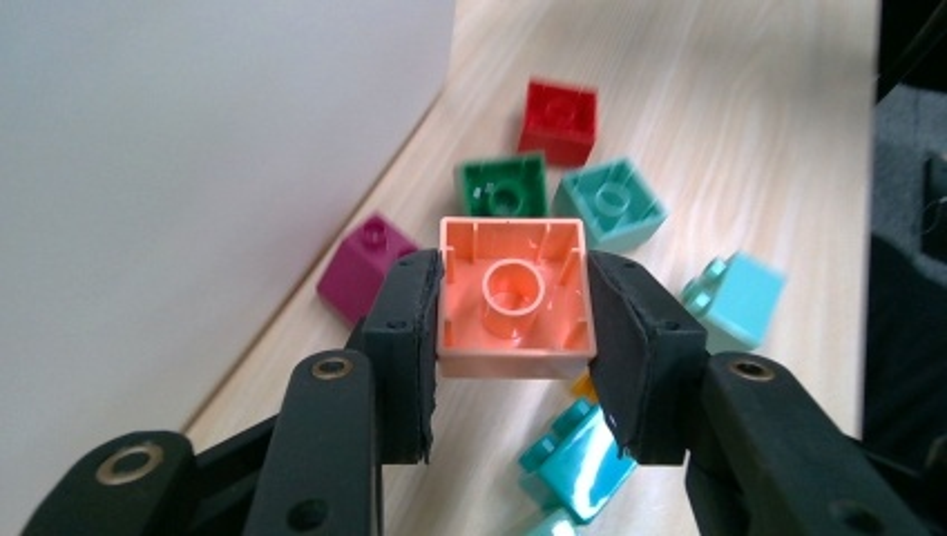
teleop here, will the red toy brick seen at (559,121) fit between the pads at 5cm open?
Yes.

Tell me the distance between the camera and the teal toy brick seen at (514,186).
Maybe 18.4cm.

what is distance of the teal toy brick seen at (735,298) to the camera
16.5cm, roughly.

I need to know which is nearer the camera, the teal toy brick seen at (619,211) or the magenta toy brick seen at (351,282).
The magenta toy brick, I think.

